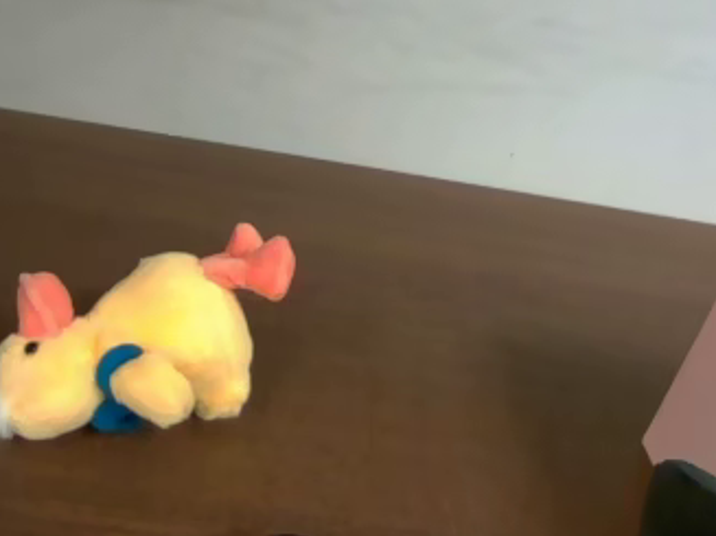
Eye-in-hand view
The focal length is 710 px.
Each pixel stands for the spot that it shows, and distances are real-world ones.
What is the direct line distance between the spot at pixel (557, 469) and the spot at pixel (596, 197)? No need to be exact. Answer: 34cm
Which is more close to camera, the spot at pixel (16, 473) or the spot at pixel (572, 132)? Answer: the spot at pixel (16, 473)
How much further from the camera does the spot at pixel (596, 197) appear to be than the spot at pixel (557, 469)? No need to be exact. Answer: 28cm
